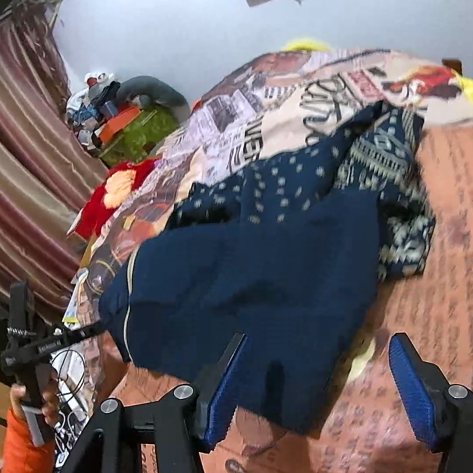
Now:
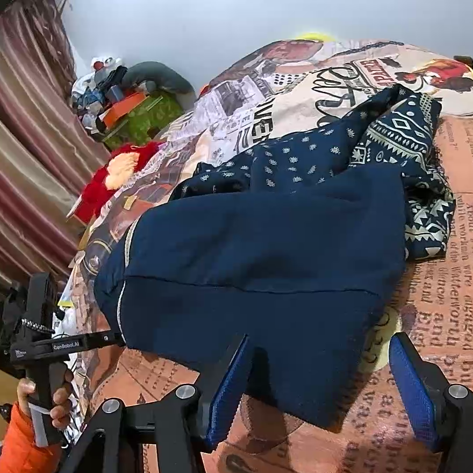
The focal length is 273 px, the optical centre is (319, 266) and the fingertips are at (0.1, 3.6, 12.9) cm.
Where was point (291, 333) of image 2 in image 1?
[277, 356]
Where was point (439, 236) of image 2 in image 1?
[415, 256]
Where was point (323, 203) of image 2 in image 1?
[306, 230]
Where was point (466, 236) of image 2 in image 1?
[444, 253]
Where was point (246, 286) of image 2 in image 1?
[238, 310]
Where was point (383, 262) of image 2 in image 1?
[357, 287]
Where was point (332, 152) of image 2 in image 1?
[317, 174]
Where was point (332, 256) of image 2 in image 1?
[312, 285]
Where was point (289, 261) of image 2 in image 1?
[276, 287]
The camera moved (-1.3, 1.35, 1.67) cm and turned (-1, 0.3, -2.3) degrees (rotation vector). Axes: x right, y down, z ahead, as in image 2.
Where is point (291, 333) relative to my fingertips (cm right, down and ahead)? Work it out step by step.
Match in image 1: (277, 356)
Lens distortion: too large to triangulate
Depth ≈ 13.0 cm
Right of the camera = (x − centre x) × depth ÷ focal length = (291 − 319) × 13.0 ÷ 273 = -1.3 cm
Down from the camera = (y − centre y) × depth ÷ focal length = (333 − 266) × 13.0 ÷ 273 = 3.2 cm
Offset = (right, down, depth) − fingertips = (-1.3, 3.2, 13.0) − (0.1, 3.6, 12.9) = (-1.4, -0.4, 0.1) cm
Between the fingers? yes
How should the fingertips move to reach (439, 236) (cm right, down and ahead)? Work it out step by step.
Match in image 1: (415, 256)
Lens distortion: too large to triangulate
Depth ≈ 18.9 cm
Right of the camera ≈ 8.9 cm
Down from the camera ≈ -2.3 cm
Offset = (right, down, depth) − fingertips = (8.9, -2.3, 18.9) − (0.1, 3.6, 12.9) = (8.8, -5.9, 6.0) cm
Between the fingers? no
